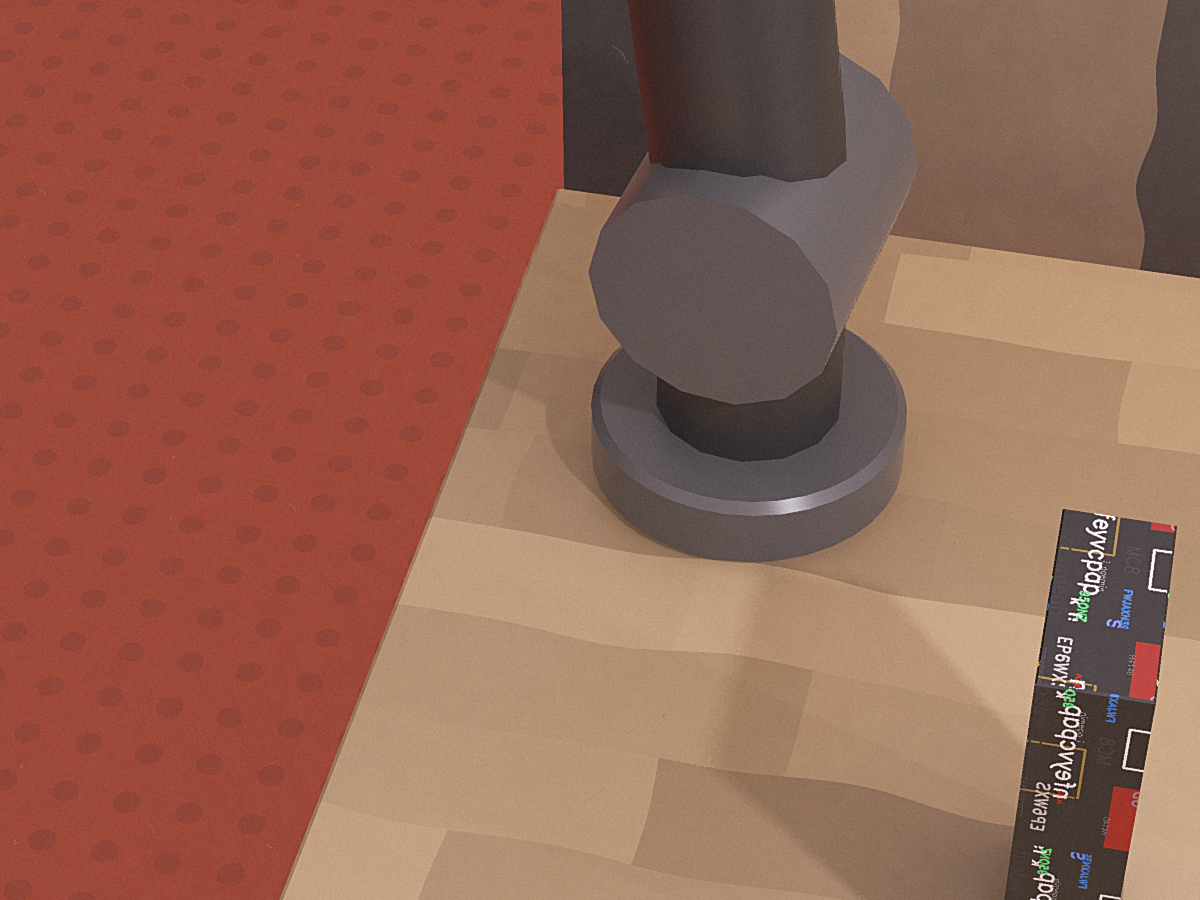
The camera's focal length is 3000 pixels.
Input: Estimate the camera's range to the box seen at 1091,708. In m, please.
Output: 0.97 m
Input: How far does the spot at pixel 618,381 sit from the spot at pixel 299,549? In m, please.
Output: 1.24 m
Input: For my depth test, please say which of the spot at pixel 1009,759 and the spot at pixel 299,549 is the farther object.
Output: The spot at pixel 299,549
